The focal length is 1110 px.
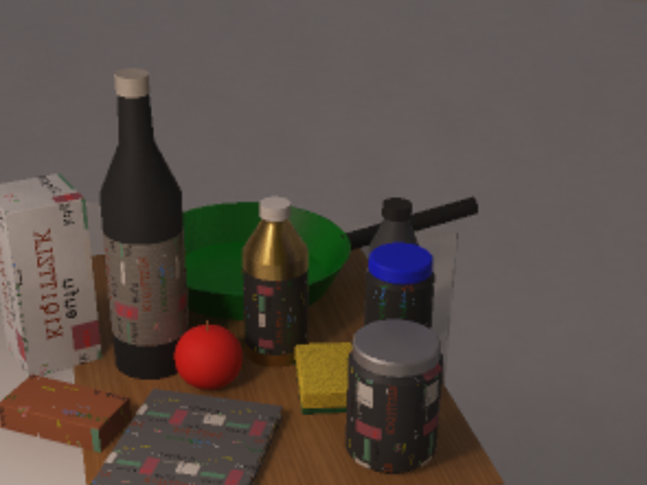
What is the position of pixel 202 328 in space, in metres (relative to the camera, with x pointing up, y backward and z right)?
(-0.084, -1.097, -0.118)

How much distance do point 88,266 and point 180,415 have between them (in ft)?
0.586

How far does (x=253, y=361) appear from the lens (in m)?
1.154

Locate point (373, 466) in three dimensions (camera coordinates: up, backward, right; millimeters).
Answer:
(-200, -982, 45)

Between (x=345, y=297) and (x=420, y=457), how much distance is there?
1.093 feet

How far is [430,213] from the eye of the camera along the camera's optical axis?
1.344m

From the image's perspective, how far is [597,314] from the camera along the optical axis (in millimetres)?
2625

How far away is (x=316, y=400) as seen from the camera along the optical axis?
41.87 inches

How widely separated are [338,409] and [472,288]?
1.701 m

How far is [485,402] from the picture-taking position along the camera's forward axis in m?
2.283

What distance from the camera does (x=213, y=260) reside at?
4.437ft

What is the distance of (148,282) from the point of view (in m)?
1.074

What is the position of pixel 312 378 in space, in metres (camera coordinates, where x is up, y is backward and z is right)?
(-0.132, -1.081, -0.011)

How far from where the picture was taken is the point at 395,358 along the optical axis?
94.1 cm

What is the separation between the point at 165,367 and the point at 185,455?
0.149 meters

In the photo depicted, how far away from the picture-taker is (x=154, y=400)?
1068 mm
